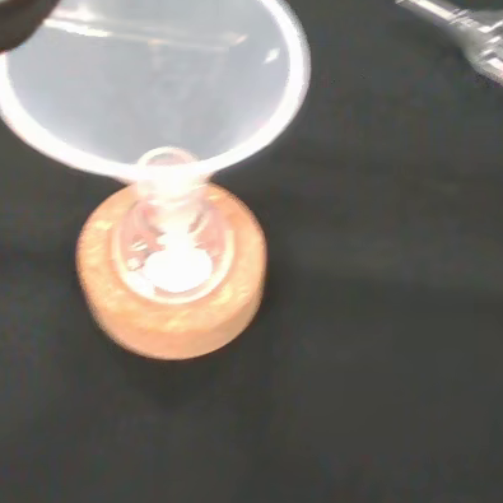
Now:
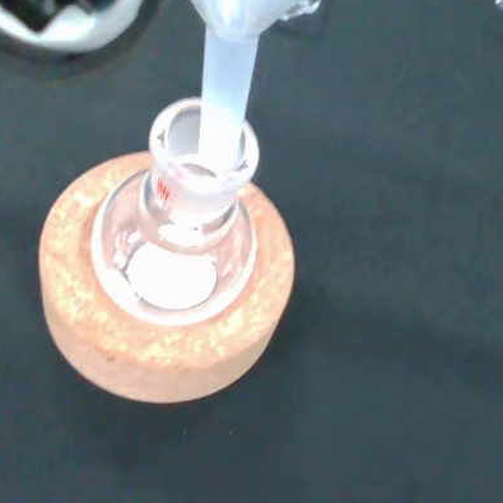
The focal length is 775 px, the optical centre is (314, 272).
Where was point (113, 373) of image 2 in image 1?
[149, 343]
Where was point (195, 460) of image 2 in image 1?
[216, 396]
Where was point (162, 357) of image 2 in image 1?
[180, 326]
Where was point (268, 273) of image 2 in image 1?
[245, 254]
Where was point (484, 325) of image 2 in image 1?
[418, 264]
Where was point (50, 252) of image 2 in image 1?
[86, 268]
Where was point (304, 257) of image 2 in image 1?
[272, 239]
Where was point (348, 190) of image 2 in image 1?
[299, 179]
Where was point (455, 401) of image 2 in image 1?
[402, 324]
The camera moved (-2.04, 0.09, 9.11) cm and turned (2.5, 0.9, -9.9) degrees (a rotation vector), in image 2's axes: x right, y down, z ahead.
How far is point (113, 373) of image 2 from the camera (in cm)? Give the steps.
Same point in image 1: (149, 343)
Lens distortion: small
With the camera's turn undone = (149, 343) rotated by (-2.5, -0.9, 9.9) degrees = (123, 347)
Disparity in y = 347 - 373 = -26 px
Pixels from centre = 347 - 272 = 75 px
Depth = (focal length · move down - pixels from centre · move ahead) / disparity = (775 · 0.09 - 75 · 9.11) / (-26) = (69.75 - 683.25) / (-26) = -613.5 / (-26) = 23.6 cm
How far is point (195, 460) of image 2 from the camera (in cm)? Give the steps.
Same point in image 1: (216, 396)
Lens distortion: small
With the camera's turn undone = (216, 396) rotated by (-2.5, -0.9, 9.9) degrees = (180, 411)
Disparity in y = 411 - 460 = -49 px
Pixels from centre = 411 - 272 = 139 px
Depth = (focal length · move down - pixels from centre · move ahead) / disparity = (775 · 0.09 - 139 · 9.11) / (-49) = (69.75 - 1266.29) / (-49) = -1196.54 / (-49) = 24.4 cm
